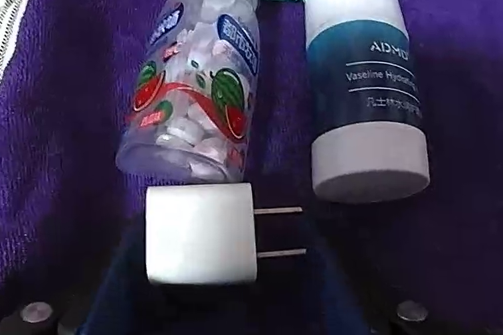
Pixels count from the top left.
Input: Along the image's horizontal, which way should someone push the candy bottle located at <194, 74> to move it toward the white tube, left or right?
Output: Right
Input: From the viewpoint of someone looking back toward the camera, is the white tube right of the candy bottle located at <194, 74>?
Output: No
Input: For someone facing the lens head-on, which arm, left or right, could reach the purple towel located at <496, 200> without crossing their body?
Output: Left
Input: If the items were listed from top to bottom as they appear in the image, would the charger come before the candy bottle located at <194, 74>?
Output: No
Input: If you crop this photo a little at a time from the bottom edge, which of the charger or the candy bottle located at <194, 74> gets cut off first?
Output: The charger
